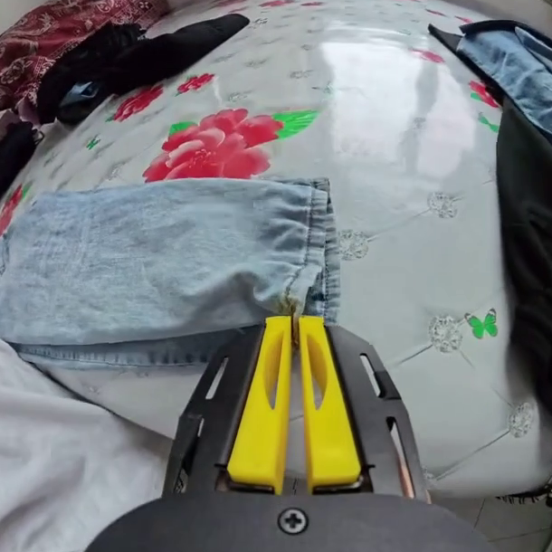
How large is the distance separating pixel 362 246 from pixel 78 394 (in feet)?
1.547

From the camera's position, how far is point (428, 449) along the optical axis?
19.2cm

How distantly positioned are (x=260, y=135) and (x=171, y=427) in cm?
44.3

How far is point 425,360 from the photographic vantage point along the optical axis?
227 mm

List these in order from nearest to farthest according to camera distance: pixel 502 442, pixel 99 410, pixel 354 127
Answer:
pixel 502 442
pixel 99 410
pixel 354 127

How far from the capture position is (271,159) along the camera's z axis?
364 mm

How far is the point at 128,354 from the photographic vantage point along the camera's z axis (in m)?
0.289

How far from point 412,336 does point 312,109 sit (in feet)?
1.291

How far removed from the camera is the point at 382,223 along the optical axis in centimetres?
29.6

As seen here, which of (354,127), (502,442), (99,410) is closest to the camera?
(502,442)

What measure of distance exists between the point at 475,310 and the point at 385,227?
0.143 m

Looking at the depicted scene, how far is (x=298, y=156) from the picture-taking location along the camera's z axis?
1.170 feet

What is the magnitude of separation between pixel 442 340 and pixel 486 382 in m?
0.072

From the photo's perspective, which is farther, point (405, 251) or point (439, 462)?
point (405, 251)

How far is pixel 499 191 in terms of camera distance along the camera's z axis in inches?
11.11

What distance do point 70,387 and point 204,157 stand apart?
0.433 meters

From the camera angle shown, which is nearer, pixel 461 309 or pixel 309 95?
pixel 461 309

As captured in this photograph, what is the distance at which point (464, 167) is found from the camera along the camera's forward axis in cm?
30.9

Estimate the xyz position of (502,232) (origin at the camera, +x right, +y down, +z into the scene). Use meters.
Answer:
(0.291, -0.073, 0.256)

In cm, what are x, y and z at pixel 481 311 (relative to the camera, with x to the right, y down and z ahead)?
(23.3, 3.0, 23.3)

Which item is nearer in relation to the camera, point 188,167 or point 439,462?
point 439,462

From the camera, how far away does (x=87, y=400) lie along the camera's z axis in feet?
0.999

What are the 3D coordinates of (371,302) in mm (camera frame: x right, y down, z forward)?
(103, 26, 263)
